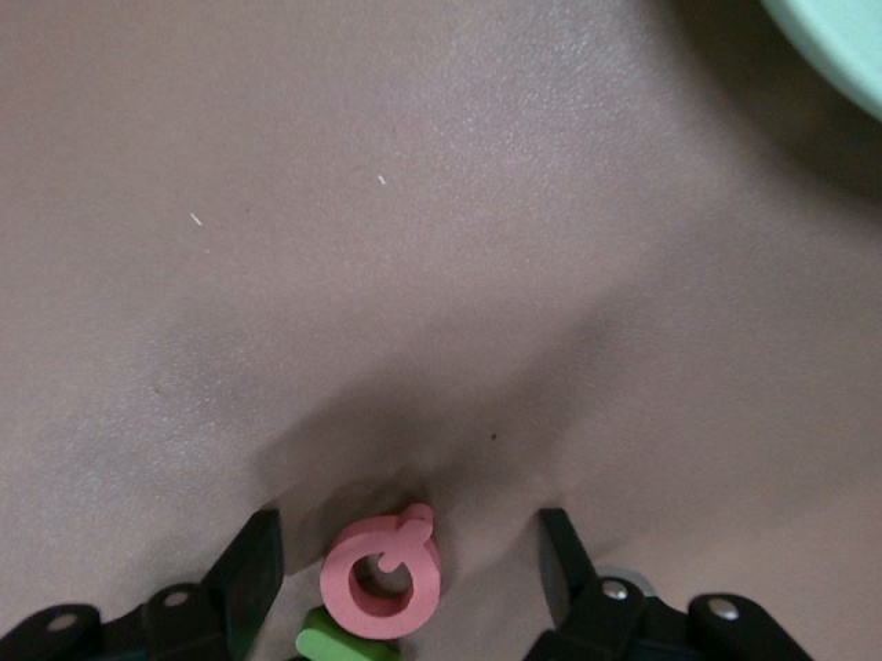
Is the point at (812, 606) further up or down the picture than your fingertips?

In the picture, the point at (812, 606) appears further down.

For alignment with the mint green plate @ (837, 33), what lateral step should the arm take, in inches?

It's 3.4 inches right.

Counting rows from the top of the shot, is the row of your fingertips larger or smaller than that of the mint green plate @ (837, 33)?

The row number is larger for the fingertips.

